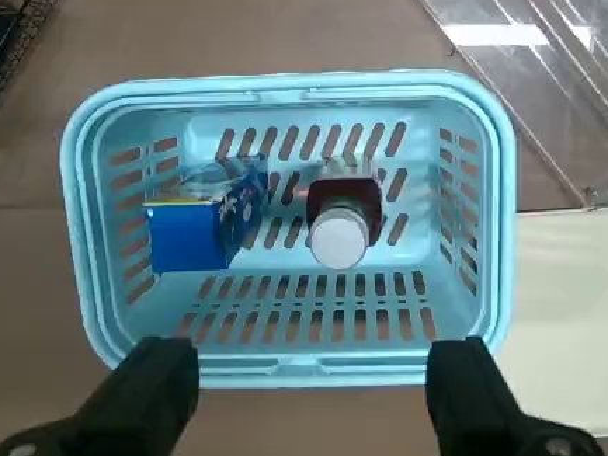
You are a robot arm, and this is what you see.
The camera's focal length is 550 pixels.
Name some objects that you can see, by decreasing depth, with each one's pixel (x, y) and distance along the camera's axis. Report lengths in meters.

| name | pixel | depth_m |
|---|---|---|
| light blue plastic basket | [443, 145] | 0.516 |
| blue box | [200, 225] | 0.388 |
| dark bottle with white cap | [344, 208] | 0.386 |

